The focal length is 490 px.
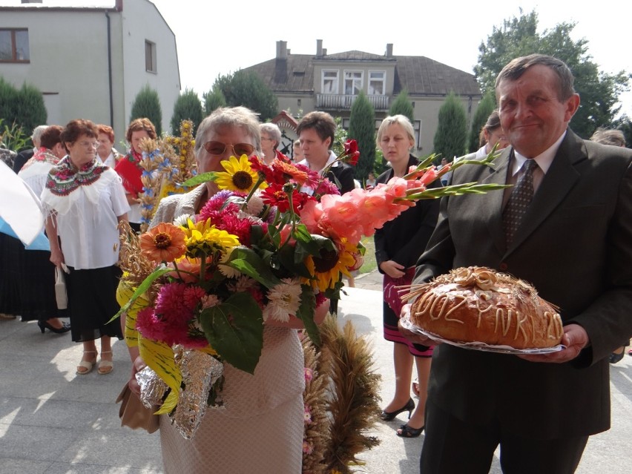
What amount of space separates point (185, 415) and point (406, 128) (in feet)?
9.33

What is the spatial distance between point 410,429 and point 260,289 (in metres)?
2.52

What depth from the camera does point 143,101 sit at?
23391 mm

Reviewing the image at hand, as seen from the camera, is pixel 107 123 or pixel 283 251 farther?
pixel 107 123

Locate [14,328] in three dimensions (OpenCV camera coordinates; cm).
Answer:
(-333, 102, 545)

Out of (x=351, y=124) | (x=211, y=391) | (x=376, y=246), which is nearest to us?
(x=211, y=391)

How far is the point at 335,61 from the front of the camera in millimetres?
36344

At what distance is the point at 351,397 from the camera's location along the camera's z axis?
241cm

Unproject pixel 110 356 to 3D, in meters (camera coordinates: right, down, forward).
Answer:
(-1.85, 1.08, 4.46)

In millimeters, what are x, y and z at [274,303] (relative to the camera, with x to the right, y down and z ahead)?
(-111, 176, 1301)

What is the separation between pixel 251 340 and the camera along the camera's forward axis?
47.4 inches

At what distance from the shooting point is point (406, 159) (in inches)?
145

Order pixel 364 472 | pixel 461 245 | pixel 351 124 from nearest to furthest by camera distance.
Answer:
1. pixel 461 245
2. pixel 364 472
3. pixel 351 124

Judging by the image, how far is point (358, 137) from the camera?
94.1ft

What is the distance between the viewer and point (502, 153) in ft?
6.40

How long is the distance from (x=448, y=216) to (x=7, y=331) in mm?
5236

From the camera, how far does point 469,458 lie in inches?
72.7

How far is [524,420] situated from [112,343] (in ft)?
14.7

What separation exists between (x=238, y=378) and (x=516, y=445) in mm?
1022

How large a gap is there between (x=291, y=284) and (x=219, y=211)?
0.30 meters

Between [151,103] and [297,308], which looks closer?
[297,308]

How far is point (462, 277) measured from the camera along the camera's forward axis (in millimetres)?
1574
